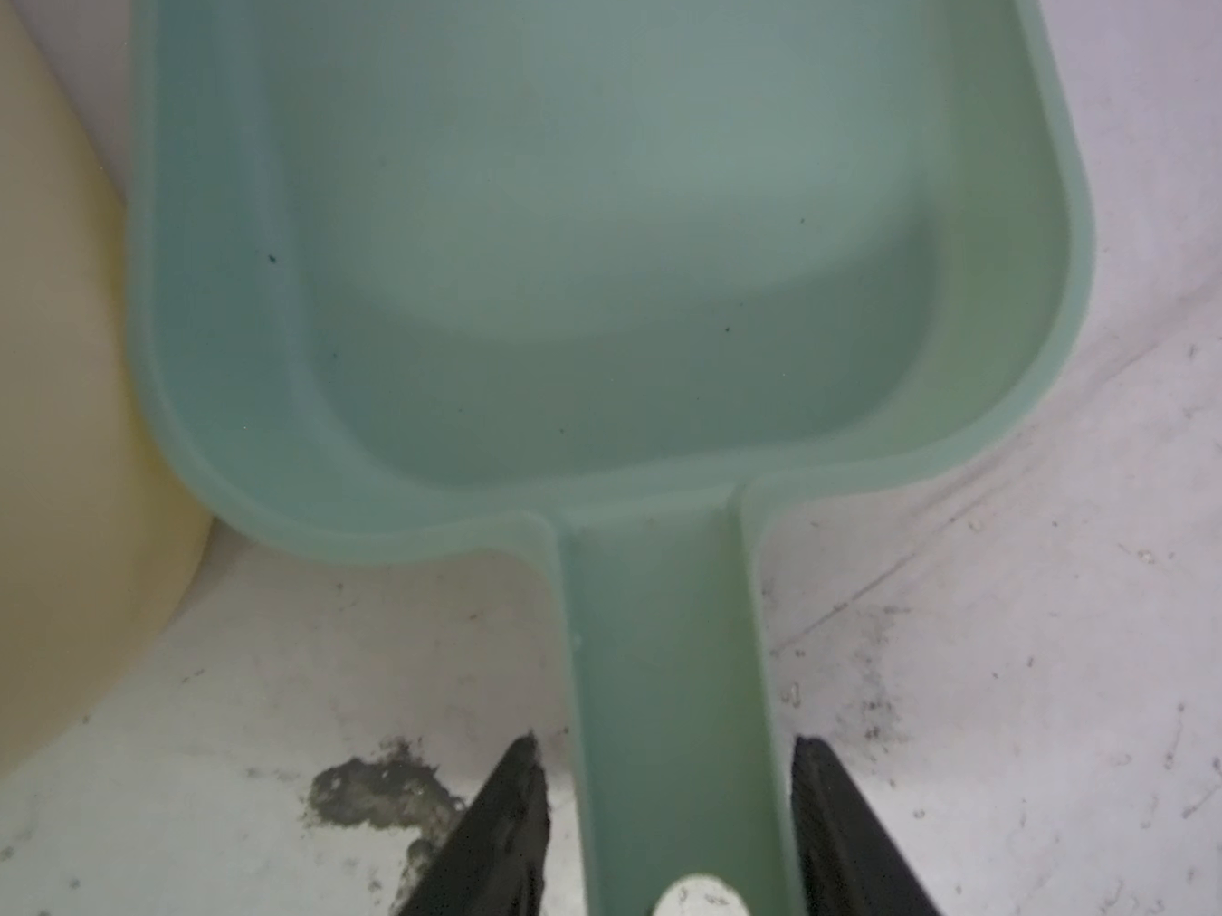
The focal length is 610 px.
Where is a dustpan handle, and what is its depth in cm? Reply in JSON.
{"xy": [681, 793], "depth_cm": 7.8}
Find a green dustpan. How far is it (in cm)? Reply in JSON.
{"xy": [608, 205], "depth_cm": 11.5}
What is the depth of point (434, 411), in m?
0.113
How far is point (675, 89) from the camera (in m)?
0.116
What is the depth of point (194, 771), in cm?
11.1
